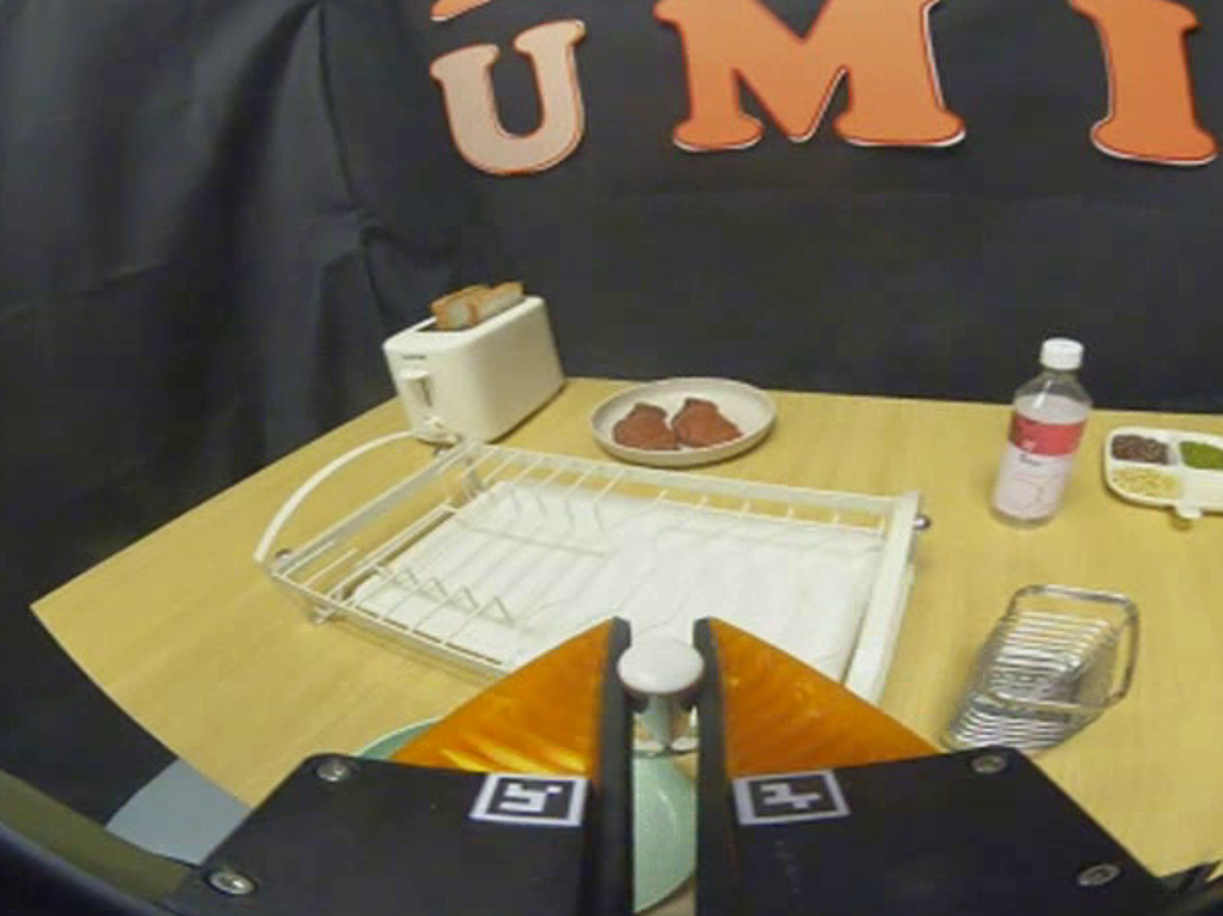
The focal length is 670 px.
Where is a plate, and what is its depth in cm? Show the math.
Location: (747, 406)
Opposite edges: (593, 422), (774, 422)
Span in the image = 774 - 593 = 181 px
Real span ~ 20.1 cm
Distance = focal length * real span / span in the image = 670 * 20.1 / 181 = 74.4 cm
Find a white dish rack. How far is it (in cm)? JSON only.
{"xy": [519, 542], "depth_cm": 54.9}
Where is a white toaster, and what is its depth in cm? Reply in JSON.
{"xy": [475, 375], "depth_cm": 70.7}
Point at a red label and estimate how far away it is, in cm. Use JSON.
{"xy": [1036, 436], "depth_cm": 43.5}
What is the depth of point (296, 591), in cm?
45.8
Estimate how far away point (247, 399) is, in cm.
105.1
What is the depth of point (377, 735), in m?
0.34
